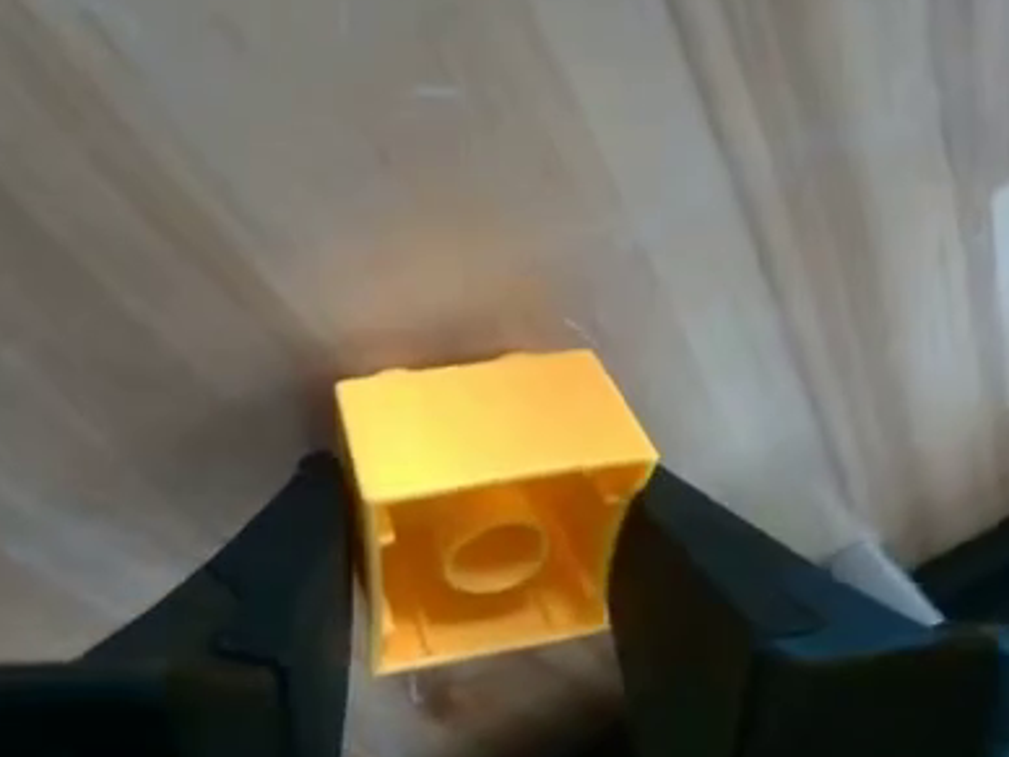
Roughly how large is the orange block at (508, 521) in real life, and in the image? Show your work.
True size ≈ 3.4 cm
Opposite edges: (488, 363), (524, 647)
Apparent size = √((524 - 488)² + (647 - 363)²) = 286 px
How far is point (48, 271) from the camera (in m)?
0.091
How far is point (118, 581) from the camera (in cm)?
12.3
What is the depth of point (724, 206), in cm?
10.9
